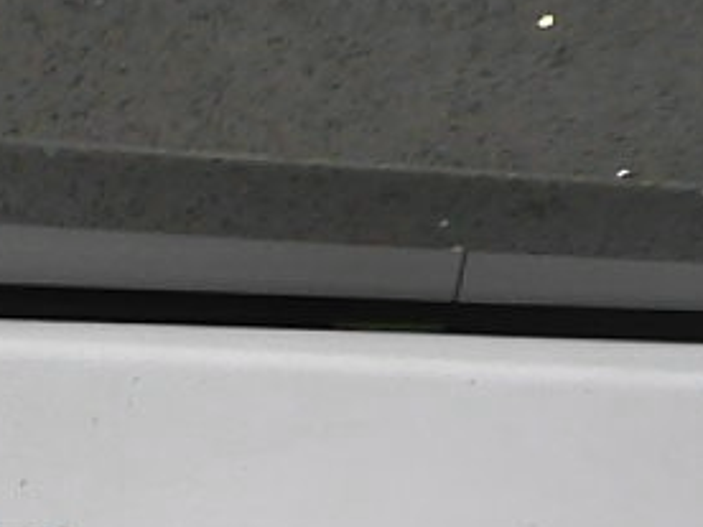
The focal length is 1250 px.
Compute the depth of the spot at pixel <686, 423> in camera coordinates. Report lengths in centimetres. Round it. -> 47 centimetres
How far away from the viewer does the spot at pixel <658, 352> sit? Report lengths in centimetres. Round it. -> 49 centimetres
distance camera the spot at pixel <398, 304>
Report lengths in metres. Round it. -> 0.50 metres
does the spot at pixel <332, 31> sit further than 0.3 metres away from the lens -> yep
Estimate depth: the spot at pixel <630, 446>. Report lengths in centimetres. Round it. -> 46 centimetres
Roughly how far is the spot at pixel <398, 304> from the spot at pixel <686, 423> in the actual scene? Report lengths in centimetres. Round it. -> 12 centimetres
